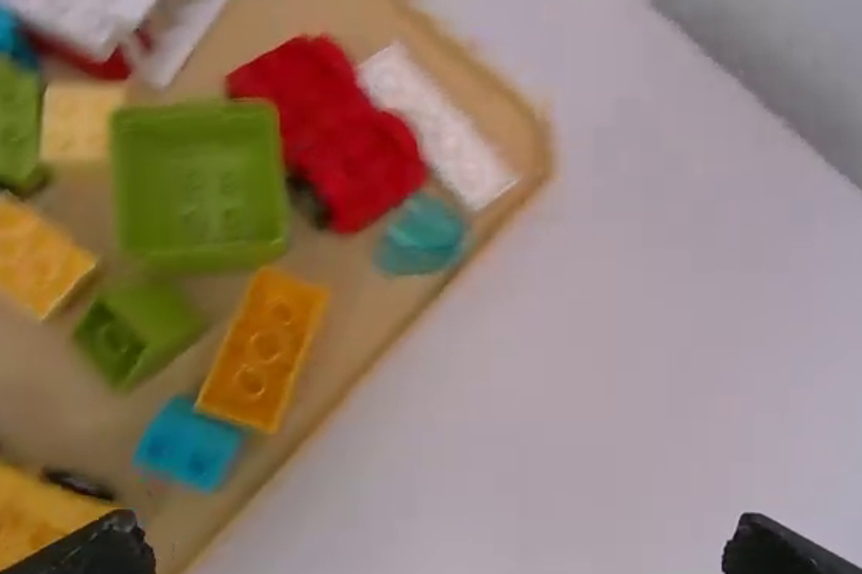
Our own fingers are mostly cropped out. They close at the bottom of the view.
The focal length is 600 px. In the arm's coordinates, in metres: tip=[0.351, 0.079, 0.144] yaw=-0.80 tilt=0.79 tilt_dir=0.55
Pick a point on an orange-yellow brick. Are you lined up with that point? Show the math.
Orange-yellow brick: pixel (261, 351)
Spot straight below the gripper: (349, 531)
Gap right in the image ≈ -0.041 m
Gap up in the image ≈ 0.072 m
Image right, in the arm's axes = (cos(yaw), sin(yaw)) = (cos(-0.80), sin(-0.80)) = (0.697, -0.717)
Image up, in the arm's axes = (-sin(yaw), cos(yaw)) = (0.717, 0.697)
Move = gap right × image right + gap up × image up = -0.041 × (0.697, -0.717) + 0.072 × (0.717, 0.697) = (0.023, 0.080) m
Target = tip + move = (0.351, 0.079) + (0.023, 0.080) = (0.374, 0.159) m
Length of the move = √(0.023² + 0.080²) = 0.083 m
Lined up (within 0.02 m)? 0.083 ≥ 0.02, so no
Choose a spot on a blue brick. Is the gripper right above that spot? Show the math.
Blue brick: pixel (190, 443)
Spot straight below the gripper: (349, 531)
Gap right in the image ≈ -0.064 m
Gap up in the image ≈ 0.033 m
Image right, in the arm's axes = (cos(yaw), sin(yaw)) = (cos(-0.80), sin(-0.80)) = (0.697, -0.717)
Image up, in the arm's axes = (-sin(yaw), cos(yaw)) = (0.717, 0.697)
Move = gap right × image right + gap up × image up = -0.064 × (0.697, -0.717) + 0.033 × (0.717, 0.697) = (-0.021, 0.069) m
Target = tip + move = (0.351, 0.079) + (-0.021, 0.069) = (0.330, 0.148) m
Length of the move = √((-0.021)² + 0.069²) = 0.072 m
Lined up (within 0.02 m)? 0.072 ≥ 0.02, so no
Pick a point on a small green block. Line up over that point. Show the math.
Small green block: pixel (139, 327)
Spot straight below the gripper: (349, 531)
Gap right in the image ≈ -0.087 m
Gap up in the image ≈ 0.076 m
Image right, in the arm's axes = (cos(yaw), sin(yaw)) = (cos(-0.80), sin(-0.80)) = (0.697, -0.717)
Image up, in the arm's axes = (-sin(yaw), cos(yaw)) = (0.717, 0.697)
Move = gap right × image right + gap up × image up = -0.087 × (0.697, -0.717) + 0.076 × (0.717, 0.697) = (-0.006, 0.115) m
Target = tip + move = (0.351, 0.079) + (-0.006, 0.115) = (0.345, 0.194) m
Length of the move = √((-0.006)² + 0.115²) = 0.115 m
Lined up to begin with (within 0.02 m)? 0.115 ≥ 0.02, so no
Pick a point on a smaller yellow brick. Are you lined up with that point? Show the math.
Smaller yellow brick: pixel (23, 253)
Spot straight below the gripper: (349, 531)
Gap right in the image ≈ -0.137 m
Gap up in the image ≈ 0.108 m
Image right, in the arm's axes = (cos(yaw), sin(yaw)) = (cos(-0.80), sin(-0.80)) = (0.697, -0.717)
Image up, in the arm's axes = (-sin(yaw), cos(yaw)) = (0.717, 0.697)
Move = gap right × image right + gap up × image up = -0.137 × (0.697, -0.717) + 0.108 × (0.717, 0.697) = (-0.018, 0.174) m
Target = tip + move = (0.351, 0.079) + (-0.018, 0.174) = (0.333, 0.253) m
Length of the move = √((-0.018)² + 0.174²) = 0.175 m
Lined up (within 0.02 m)? 0.175 ≥ 0.02, so no
